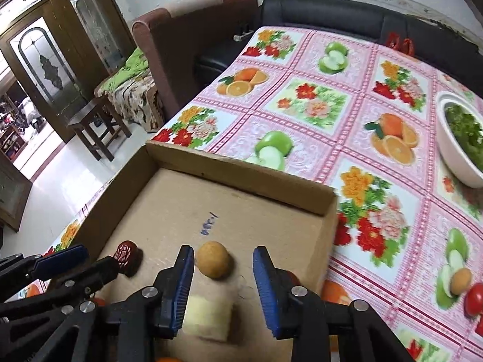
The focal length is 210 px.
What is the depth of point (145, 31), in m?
0.810
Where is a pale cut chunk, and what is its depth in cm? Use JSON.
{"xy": [209, 317], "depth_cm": 12.2}
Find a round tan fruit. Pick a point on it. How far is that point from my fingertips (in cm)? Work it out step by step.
Where the fingertips would meet: pixel (222, 255), depth ≈ 12.9 cm
Round tan fruit: pixel (214, 259), depth ≈ 15.1 cm
Forward = object depth - fingertip depth = 15.1 - 12.9 = 2.2 cm
Right of the fingertips ≈ -0.6 cm
Down from the fingertips ≈ 0.9 cm
Straight-line distance = √(forward² + right² + down²) = √(2.2² + (-0.6)² + 0.9²) = 2.5 cm
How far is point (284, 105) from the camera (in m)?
0.258
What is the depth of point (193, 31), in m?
0.957
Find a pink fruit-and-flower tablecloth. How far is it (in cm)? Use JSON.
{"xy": [371, 115], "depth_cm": 21.5}
